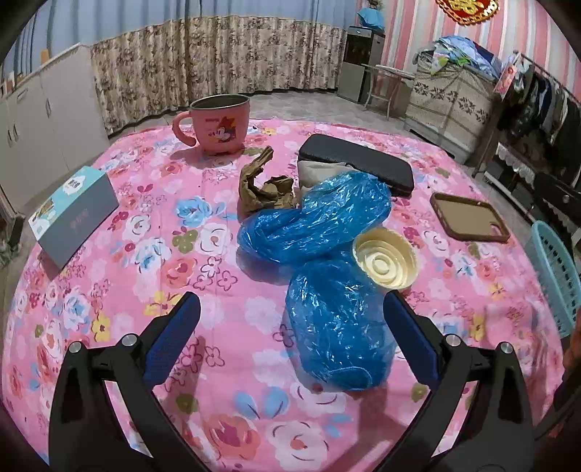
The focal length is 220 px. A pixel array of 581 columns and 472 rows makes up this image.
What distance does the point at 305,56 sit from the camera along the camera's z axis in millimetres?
2047

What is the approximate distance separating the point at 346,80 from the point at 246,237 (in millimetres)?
2950

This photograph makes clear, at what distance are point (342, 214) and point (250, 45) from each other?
2.451 m

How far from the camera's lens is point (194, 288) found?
151 millimetres

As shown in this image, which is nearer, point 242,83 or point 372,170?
point 372,170

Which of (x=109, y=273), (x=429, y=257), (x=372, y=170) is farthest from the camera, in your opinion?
(x=372, y=170)

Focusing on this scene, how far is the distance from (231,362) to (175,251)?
0.337 feet

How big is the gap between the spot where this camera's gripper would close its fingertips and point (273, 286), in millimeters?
31

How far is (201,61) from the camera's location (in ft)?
5.001

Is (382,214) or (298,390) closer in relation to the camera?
(298,390)

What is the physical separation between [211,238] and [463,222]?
295mm

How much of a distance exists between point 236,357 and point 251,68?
8.374 ft

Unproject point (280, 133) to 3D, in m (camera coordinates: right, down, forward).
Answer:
(-0.016, -0.152, 0.330)

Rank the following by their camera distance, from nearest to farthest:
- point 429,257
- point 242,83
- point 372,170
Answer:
point 429,257
point 372,170
point 242,83

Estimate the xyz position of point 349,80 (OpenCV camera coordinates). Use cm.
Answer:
(73.6, -186.9, 225.8)

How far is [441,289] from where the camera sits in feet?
0.532

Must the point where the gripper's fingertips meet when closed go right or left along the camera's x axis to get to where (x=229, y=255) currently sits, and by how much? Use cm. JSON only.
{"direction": "left", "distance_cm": 4.8}

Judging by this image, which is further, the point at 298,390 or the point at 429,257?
the point at 429,257

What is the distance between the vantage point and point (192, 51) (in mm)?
1371

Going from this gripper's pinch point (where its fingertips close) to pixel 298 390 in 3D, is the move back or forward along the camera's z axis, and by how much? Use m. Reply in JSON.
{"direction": "back", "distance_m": 0.023}

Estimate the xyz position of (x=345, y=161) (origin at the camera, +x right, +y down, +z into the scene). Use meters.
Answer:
(0.068, -0.085, 0.263)

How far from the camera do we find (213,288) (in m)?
0.153

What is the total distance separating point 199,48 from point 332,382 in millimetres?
2323

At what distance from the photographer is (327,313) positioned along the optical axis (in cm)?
11.9

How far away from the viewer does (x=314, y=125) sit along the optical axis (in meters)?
0.363

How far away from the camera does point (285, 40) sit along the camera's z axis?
180.8cm

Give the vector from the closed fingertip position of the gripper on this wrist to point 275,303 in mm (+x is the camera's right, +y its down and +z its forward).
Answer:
(-10, 15, 19)
